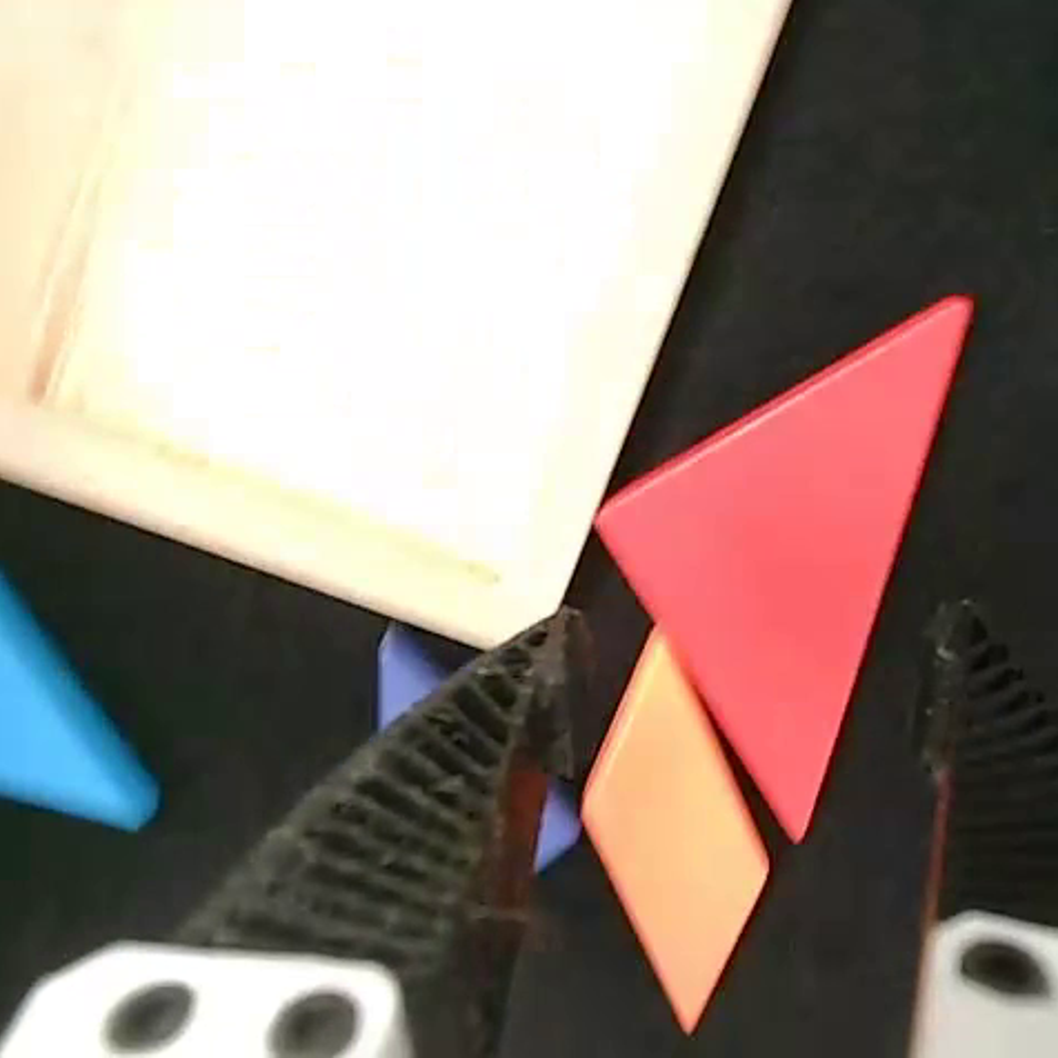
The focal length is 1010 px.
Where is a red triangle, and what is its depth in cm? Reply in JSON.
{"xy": [816, 536], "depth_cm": 16.9}
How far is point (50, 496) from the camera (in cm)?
16.4
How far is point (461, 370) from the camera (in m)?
0.161
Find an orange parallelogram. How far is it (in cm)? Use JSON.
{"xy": [676, 836], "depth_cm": 17.3}
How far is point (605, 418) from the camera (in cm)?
16.3
